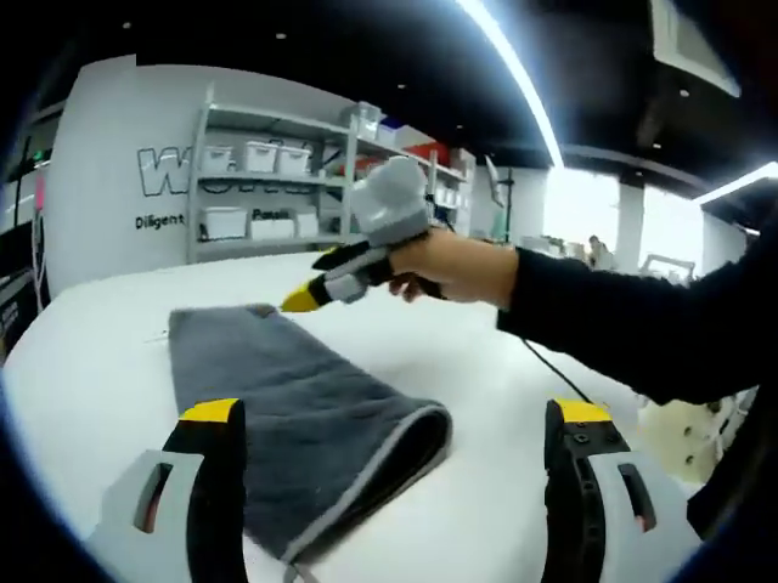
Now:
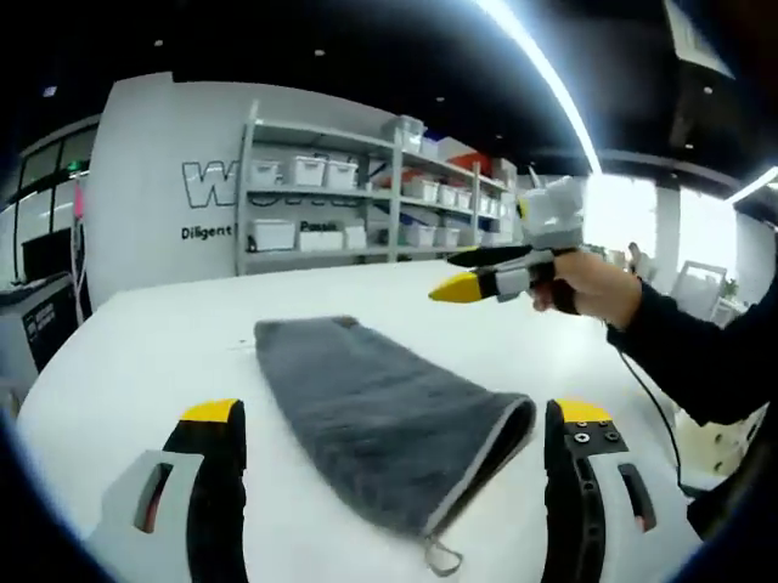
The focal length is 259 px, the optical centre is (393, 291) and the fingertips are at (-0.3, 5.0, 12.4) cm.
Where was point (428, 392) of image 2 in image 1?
[321, 392]
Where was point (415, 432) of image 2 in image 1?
[295, 438]
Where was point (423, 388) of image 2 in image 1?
[318, 386]
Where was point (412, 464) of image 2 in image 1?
[283, 476]
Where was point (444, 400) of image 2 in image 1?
[337, 402]
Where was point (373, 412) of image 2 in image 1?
[260, 411]
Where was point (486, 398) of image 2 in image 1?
[386, 404]
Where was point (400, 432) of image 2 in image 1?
[278, 437]
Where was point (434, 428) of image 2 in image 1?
[317, 434]
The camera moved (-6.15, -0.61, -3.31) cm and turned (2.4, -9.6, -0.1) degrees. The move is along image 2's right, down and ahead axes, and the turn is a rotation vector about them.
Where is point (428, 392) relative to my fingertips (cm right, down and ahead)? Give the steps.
Match in image 1: (321, 392)
Lens distortion: too large to triangulate
Depth ≈ 25.7 cm
Right of the camera ≈ 3.7 cm
Down from the camera ≈ 10.7 cm
From the fingertips = (right, down, depth) − fingertips = (3.7, 10.7, 25.7) − (-0.3, 5.0, 12.4) = (4.0, 5.7, 13.3) cm
Between the fingers? no
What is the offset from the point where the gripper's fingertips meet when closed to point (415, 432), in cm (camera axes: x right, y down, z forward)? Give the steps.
Match in image 1: (295, 438)
Lens distortion: too large to triangulate
Depth ≈ 19.1 cm
Right of the camera ≈ 1.8 cm
Down from the camera ≈ 11.7 cm
From the fingertips = (right, down, depth) − fingertips = (1.8, 11.7, 19.1) − (-0.3, 5.0, 12.4) = (2.1, 6.7, 6.7) cm
Between the fingers? no
